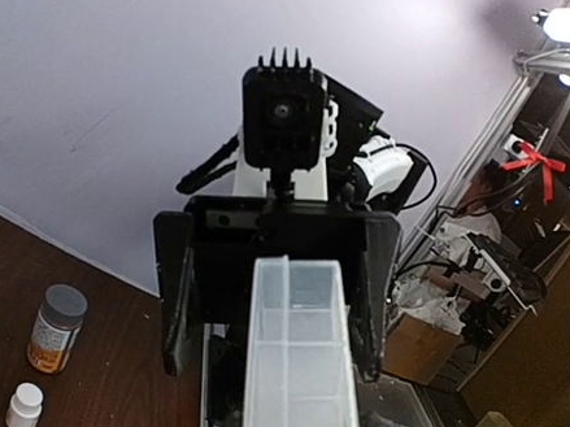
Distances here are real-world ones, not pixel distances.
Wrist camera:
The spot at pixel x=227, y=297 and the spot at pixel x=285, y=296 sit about 13.7 cm from each other.
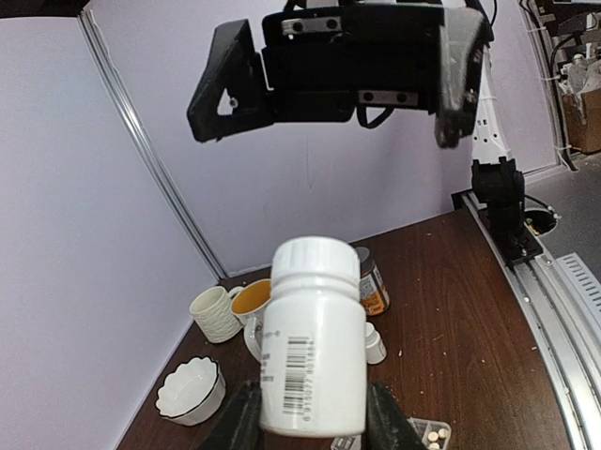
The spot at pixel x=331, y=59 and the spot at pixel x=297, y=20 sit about 3.1 cm from each other.
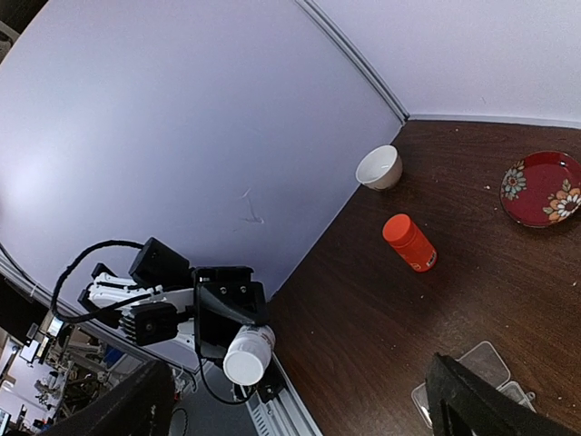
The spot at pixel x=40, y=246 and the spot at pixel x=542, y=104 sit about 117.4 cm from each other.
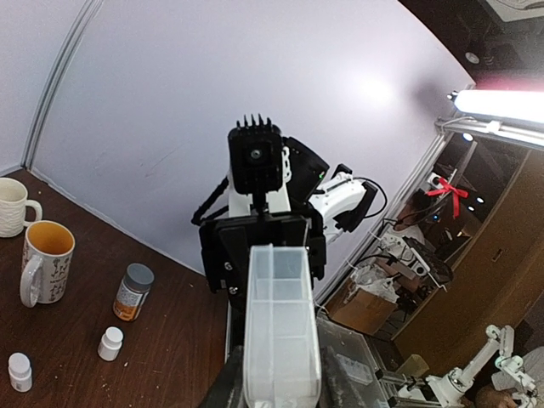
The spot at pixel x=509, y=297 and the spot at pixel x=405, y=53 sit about 238.9 cm from each other.
